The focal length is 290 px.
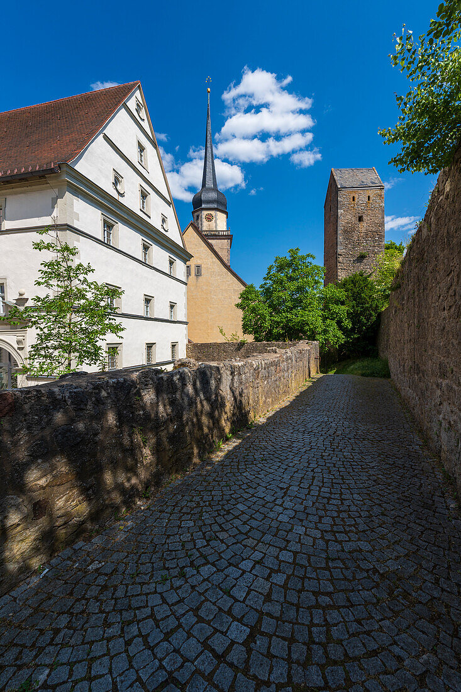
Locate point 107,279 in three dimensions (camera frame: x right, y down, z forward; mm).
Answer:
(-5770, -3135, 13594)

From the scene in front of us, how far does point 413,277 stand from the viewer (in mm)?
6816

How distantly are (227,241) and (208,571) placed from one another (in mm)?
43163

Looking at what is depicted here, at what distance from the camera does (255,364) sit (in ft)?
23.0

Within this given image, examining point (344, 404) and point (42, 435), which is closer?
point (42, 435)

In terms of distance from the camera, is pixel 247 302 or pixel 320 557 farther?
pixel 247 302

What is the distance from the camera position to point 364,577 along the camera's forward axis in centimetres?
225

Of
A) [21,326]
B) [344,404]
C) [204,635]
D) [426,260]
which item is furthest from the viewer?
[21,326]

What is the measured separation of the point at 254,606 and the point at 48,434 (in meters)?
2.08

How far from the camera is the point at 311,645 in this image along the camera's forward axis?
176 cm

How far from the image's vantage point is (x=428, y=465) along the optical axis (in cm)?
414

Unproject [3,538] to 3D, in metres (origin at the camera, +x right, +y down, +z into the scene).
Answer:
(-1.71, 1.45, 2.19)

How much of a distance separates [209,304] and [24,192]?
17045mm

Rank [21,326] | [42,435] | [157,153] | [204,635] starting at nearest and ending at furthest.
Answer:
[204,635]
[42,435]
[21,326]
[157,153]

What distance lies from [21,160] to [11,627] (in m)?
16.5

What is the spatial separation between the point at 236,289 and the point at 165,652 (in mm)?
26438

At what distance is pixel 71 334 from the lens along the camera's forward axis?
7906 millimetres

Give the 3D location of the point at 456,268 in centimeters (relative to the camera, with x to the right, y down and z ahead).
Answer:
(296, -101, 381)

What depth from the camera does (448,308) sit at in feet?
13.4

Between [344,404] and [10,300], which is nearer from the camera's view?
[344,404]

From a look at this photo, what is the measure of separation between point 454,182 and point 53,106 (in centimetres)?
2045

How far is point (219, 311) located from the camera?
27219 millimetres

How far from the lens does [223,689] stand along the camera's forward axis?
156 centimetres
